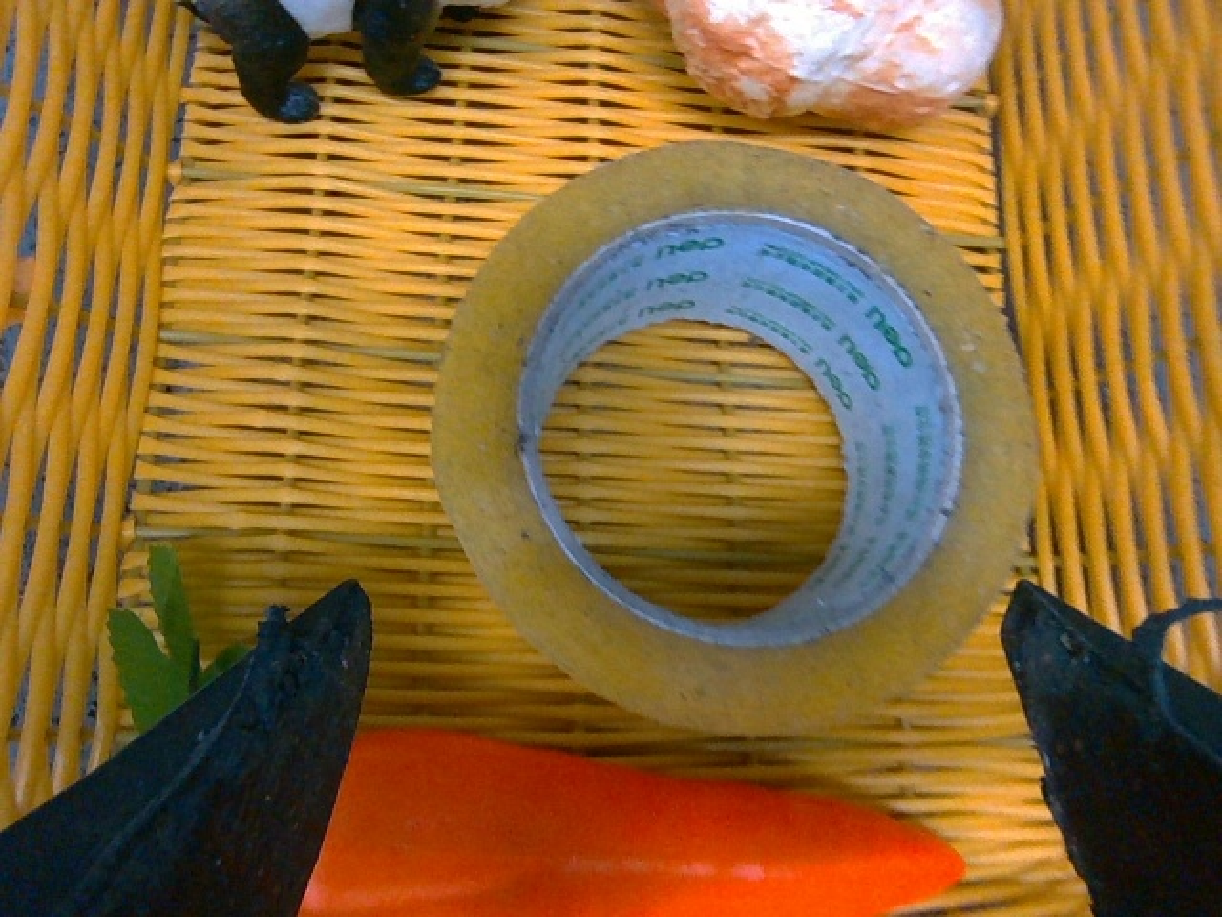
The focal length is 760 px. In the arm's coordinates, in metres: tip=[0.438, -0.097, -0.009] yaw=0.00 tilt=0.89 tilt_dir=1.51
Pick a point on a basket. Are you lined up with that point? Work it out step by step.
Basket: at (231, 285)
Going straight down, the gripper lands at: (657, 636)
Gap right in the picture ≈ -0.097 m
Gap up in the picture ≈ 0.087 m
Picture right, in the arm's axes = (cos(yaw), sin(yaw)) = (cos(0.00), sin(0.00)) = (1.000, 0.000)
Picture up, in the arm's axes = (-sin(yaw), cos(yaw)) = (0.000, 1.000)
Move = gap right · picture right + gap up · picture up = -0.097 · (1.000, 0.000) + 0.087 · (0.000, 1.000) = (-0.097, 0.087) m
New position = tip + move = (0.438, -0.097) + (-0.097, 0.087) = (0.341, -0.010) m
Distance to move = √((-0.097)² + 0.087²) = 0.130 m
Lined up (within 0.02 m)? 0.130 ≥ 0.02, so no
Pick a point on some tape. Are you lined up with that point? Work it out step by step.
Tape: at (774, 243)
Going straight down, the gripper lands at: (657, 636)
Gap right in the picture ≈ 0.023 m
Gap up in the picture ≈ 0.077 m
Picture right, in the arm's axes = (cos(yaw), sin(yaw)) = (cos(0.00), sin(0.00)) = (1.000, 0.000)
Picture up, in the arm's axes = (-sin(yaw), cos(yaw)) = (0.000, 1.000)
Move = gap right · picture right + gap up · picture up = 0.023 · (1.000, 0.000) + 0.077 · (0.000, 1.000) = (0.023, 0.077) m
New position = tip + move = (0.438, -0.097) + (0.023, 0.077) = (0.461, -0.020) m
Distance to move = √(0.023² + 0.077²) = 0.080 m
Lined up (within 0.02 m)? 0.080 ≥ 0.02, so no
